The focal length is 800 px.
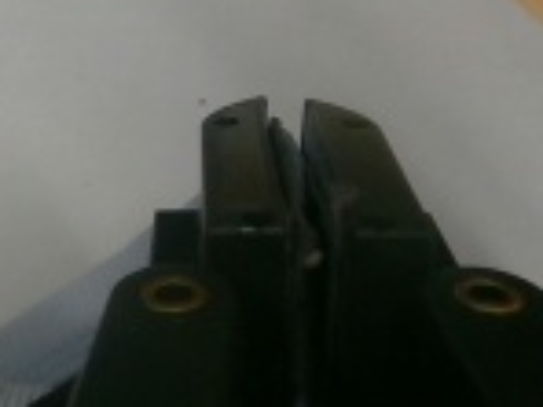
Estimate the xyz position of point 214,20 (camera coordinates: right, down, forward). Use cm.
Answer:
(-1.4, -4.6, 19.7)

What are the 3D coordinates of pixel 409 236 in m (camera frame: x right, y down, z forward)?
(0.013, 0.003, 0.079)

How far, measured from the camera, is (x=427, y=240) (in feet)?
0.26

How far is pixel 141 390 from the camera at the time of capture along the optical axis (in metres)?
0.06

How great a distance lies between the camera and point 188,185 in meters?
0.18

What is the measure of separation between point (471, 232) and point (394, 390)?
0.370ft

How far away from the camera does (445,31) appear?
0.670 ft

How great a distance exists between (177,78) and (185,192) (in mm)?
29

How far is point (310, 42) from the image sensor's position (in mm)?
199

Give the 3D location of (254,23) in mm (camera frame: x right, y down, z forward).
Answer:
(-4, -45, 198)

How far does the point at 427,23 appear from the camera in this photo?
0.20 metres

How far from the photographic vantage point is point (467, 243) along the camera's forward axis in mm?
189

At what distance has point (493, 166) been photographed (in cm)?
19.5

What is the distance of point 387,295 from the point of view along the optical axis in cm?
8.1

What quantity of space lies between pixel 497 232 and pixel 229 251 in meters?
0.12
